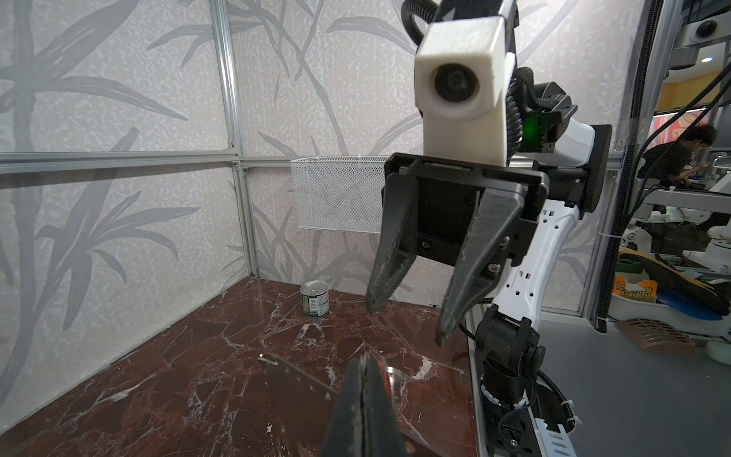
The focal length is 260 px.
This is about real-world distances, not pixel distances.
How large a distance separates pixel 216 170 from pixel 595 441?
3.330 feet

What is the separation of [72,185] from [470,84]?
0.717 m

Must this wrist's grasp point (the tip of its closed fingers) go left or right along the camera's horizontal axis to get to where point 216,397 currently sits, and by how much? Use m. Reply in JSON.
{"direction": "left", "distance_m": 0.262}

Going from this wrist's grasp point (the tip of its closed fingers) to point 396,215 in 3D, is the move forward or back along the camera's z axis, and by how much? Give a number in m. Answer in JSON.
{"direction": "forward", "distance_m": 0.058}

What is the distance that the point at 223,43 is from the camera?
0.761m

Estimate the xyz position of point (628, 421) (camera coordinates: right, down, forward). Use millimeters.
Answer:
(419, 289, 407)

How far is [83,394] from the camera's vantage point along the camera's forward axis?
0.464 meters

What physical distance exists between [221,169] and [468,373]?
2.782ft

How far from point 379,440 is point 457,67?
0.419 feet

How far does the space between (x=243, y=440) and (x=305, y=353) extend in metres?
0.181

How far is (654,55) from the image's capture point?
0.490 metres

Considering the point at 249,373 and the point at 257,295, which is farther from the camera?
the point at 257,295

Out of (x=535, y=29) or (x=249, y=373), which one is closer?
(x=249, y=373)

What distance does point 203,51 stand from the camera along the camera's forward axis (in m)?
0.728

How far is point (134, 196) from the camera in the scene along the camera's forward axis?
0.593 metres

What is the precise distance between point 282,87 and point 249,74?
12.0cm

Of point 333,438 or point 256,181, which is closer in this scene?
point 333,438

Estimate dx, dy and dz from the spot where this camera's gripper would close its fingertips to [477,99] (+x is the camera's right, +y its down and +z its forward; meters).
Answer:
(0.053, -0.106, 0.024)

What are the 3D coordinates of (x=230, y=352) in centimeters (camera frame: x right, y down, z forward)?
(-29.2, 25.4, 55.9)

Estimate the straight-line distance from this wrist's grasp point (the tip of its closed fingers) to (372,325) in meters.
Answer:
0.571

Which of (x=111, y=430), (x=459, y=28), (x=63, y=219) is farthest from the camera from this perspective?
(x=63, y=219)

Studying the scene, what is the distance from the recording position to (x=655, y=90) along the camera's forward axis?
499 mm

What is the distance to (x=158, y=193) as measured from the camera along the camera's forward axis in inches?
25.28

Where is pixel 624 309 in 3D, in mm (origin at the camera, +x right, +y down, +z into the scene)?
(617, 181, 608)

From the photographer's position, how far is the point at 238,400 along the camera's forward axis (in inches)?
17.71

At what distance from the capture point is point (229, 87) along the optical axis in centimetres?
79.0

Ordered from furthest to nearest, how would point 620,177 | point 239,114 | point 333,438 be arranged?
point 239,114, point 620,177, point 333,438
